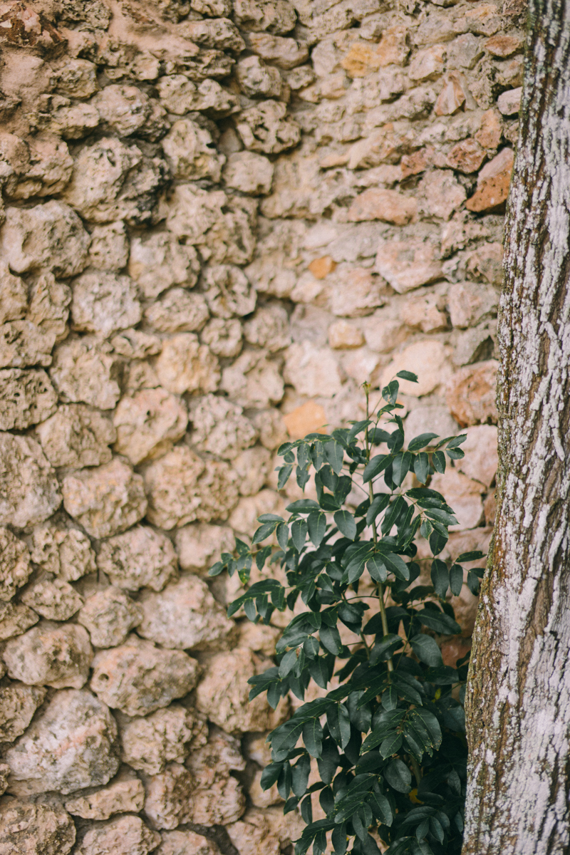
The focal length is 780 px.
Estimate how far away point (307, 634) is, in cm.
141.5
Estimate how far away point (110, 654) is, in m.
1.614
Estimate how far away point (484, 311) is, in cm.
165.1
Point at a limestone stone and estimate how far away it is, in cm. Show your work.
Location: (67, 745)
Edges: (14, 787), (110, 713)
Apparent size = √((110 − 14)² + (787 − 713)²) = 121 px
True size ≈ 24.0 cm
Distance = focal length × true size / apparent size = 780 × 24.0 / 121 = 154.7 cm
